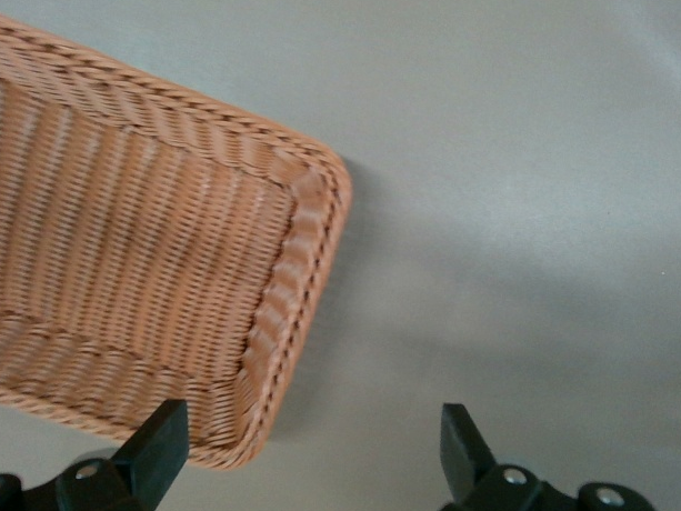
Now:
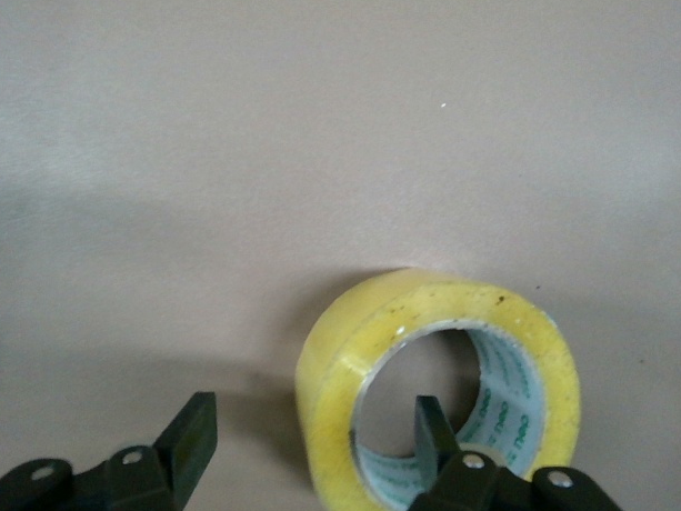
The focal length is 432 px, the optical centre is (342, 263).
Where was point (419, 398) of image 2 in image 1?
on the gripper
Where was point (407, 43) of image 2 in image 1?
[648, 240]
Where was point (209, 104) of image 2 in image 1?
[540, 269]
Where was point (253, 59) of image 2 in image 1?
[566, 247]
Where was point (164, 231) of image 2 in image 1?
[507, 327]
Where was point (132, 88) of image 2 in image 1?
[506, 259]
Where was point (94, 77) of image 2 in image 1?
[490, 253]
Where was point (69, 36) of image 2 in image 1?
[483, 234]
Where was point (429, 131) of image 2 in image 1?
[649, 287]
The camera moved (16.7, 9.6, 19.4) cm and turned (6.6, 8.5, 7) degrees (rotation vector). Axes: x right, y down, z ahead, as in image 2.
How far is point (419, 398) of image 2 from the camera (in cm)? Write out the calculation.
Same point in image 1: it moves with the camera, so can't triangulate
Depth ≈ 15.0 cm
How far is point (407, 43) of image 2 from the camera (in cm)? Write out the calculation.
Same point in image 1: (648, 240)
Lens distortion: small
Without the rotation = (648, 240) rotated by (-6.6, -8.5, -7) degrees = (558, 259)
Disparity in y = 259 - 43 = 216 px
Pixels from centre = 259 - 263 = -4 px
Depth = (focal length × move down - pixels from centre × move ahead) / disparity = (432 × 9.6 - (-4) × 19.4) / 216 = (4147.2 - (-77.6)) / 216 = 4224.8 / 216 = 19.6 cm
